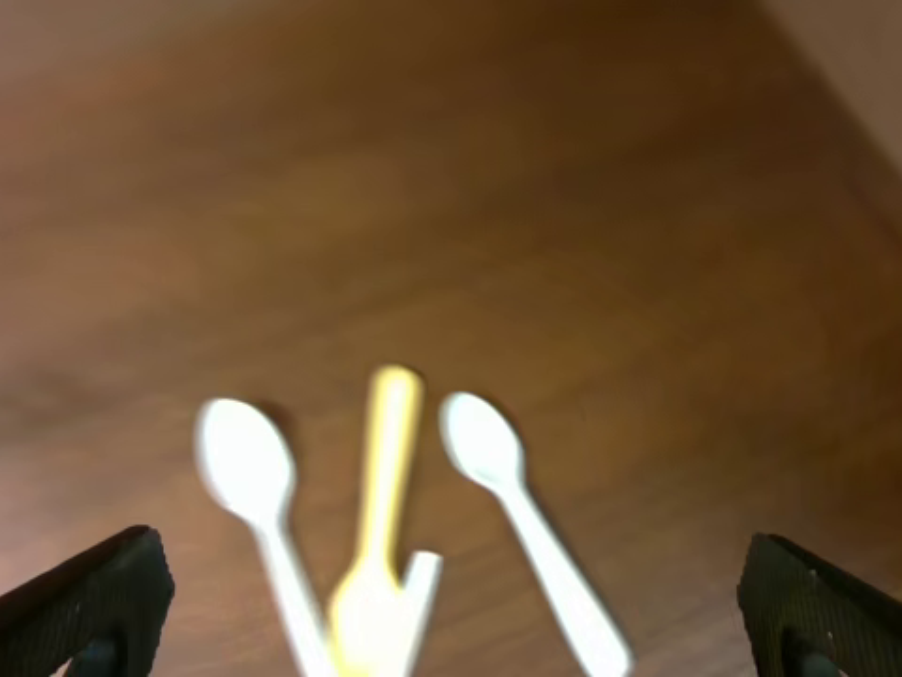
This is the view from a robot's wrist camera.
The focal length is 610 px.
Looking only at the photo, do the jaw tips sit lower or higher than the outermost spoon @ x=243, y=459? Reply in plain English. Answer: The jaw tips are lower in the photo.
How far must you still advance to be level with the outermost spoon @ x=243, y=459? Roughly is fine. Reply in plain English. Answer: For the fingertips to be even with the outermost spoon @ x=243, y=459, the arm must advance 19 centimetres.
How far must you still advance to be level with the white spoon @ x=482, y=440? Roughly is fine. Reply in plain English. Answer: For the fingertips to be even with the white spoon @ x=482, y=440, the arm must advance 21 centimetres.
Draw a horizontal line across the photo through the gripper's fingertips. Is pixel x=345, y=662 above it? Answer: No.
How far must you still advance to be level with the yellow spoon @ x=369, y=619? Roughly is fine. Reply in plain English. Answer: For the fingertips to be even with the yellow spoon @ x=369, y=619, the arm must advance 15 centimetres.
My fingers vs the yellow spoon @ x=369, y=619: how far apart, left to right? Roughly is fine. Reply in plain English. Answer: The arm's lateral step to align the jaws with the yellow spoon @ x=369, y=619 is 4 centimetres left.
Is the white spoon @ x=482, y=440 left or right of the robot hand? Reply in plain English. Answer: Aligning the TCP with the white spoon @ x=482, y=440 requires a shift to the right.
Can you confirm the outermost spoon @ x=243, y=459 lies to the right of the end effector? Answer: No.
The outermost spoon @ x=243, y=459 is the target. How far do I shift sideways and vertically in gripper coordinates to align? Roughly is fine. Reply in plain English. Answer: In gripper coordinates, pointing the fingers straight at the outermost spoon @ x=243, y=459 calls for a shift of 11 centimetres left and 12 centimetres down.
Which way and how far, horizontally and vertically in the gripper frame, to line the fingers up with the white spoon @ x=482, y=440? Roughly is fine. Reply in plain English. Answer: To center the white spoon @ x=482, y=440 on the tool axis, the gripper moves 1 centimetre right and 12 centimetres down.
